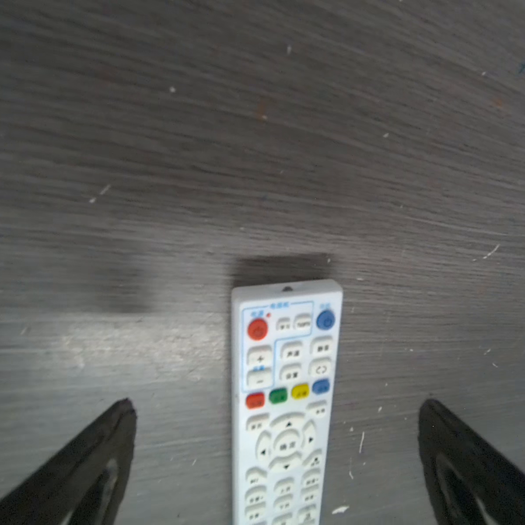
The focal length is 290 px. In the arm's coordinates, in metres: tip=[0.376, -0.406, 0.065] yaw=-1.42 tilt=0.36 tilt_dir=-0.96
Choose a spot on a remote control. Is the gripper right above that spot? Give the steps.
Remote control: pixel (284, 318)
Going straight down, the gripper lands at: (245, 355)
Offset right in the picture ≈ 0.017 m
Offset up in the picture ≈ 0.014 m
Picture right, in the arm's axes = (cos(yaw), sin(yaw)) = (cos(-1.42), sin(-1.42)) = (0.150, -0.989)
Picture up, in the arm's axes = (-sin(yaw), cos(yaw)) = (0.989, 0.150)
Move = offset right * picture right + offset up * picture up = 0.017 * (0.150, -0.989) + 0.014 * (0.989, 0.150) = (0.016, -0.015) m
Target = tip + move = (0.376, -0.406) + (0.016, -0.015) = (0.392, -0.421) m
Length of the move = sqrt(0.016^2 + (-0.015)^2) = 0.022 m
Lined up (within 0.02 m)? 0.022 >= 0.02, so no
